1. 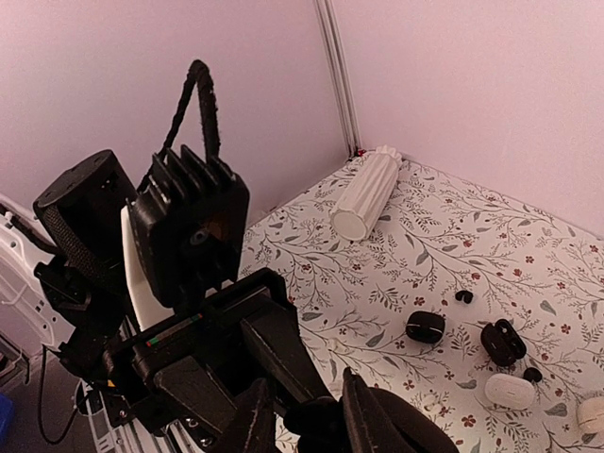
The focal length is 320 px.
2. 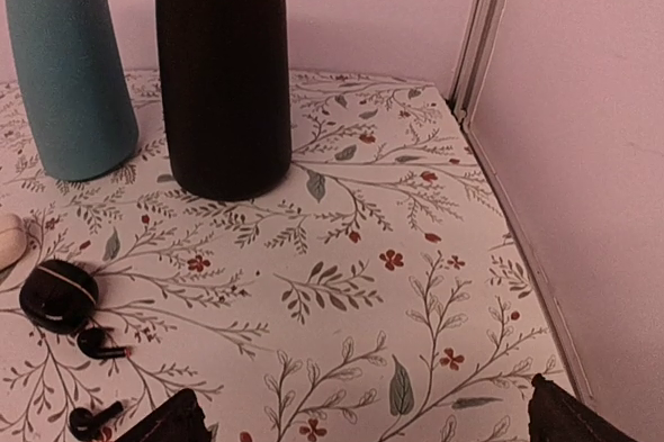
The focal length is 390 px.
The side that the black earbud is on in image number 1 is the right.
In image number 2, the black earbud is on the left.
